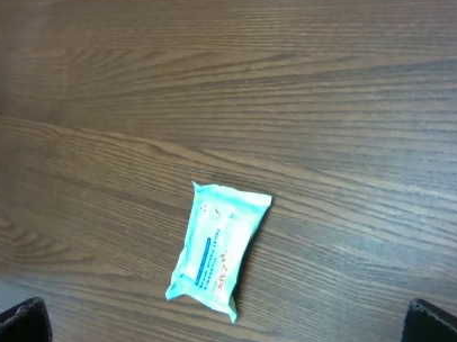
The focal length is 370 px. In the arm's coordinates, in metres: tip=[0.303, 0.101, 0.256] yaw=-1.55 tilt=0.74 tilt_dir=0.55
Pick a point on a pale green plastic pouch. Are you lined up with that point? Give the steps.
Pale green plastic pouch: at (229, 209)
Where the gripper would land if lowered vertically: (348, 274)
Offset right in the picture ≈ -0.109 m
Offset up in the picture ≈ 0.062 m
Picture right, in the arm's axes = (cos(yaw), sin(yaw)) = (cos(-1.55), sin(-1.55)) = (0.021, -1.000)
Picture up, in the arm's axes = (-sin(yaw), cos(yaw)) = (1.000, 0.021)
Move = offset right · picture right + offset up · picture up = -0.109 · (0.021, -1.000) + 0.062 · (1.000, 0.021) = (0.060, 0.110) m
New position = tip + move = (0.303, 0.101) + (0.060, 0.110) = (0.363, 0.211) m
Distance to move = √(0.060² + 0.110²) = 0.125 m
Lined up (within 0.02 m)? 0.125 ≥ 0.02, so no
